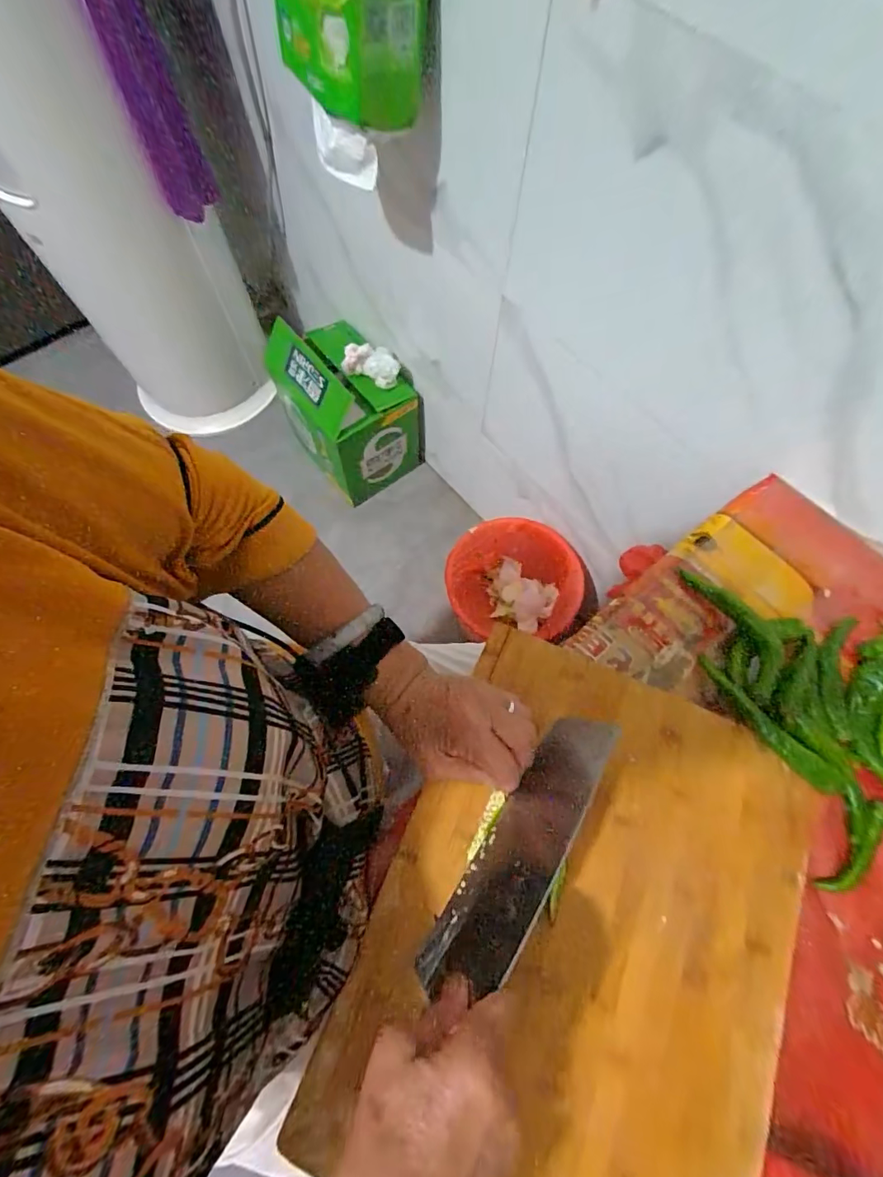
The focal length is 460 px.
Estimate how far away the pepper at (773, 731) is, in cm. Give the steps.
Edges: (702, 665), (851, 781)
True size ≈ 16.2 cm
Size in pixels = √((851 - 702)² + (781 - 665)²) = 189 px
Depth = focal length × true size / size in pixels = 460 × 16.2 / 189 = 39.4 cm
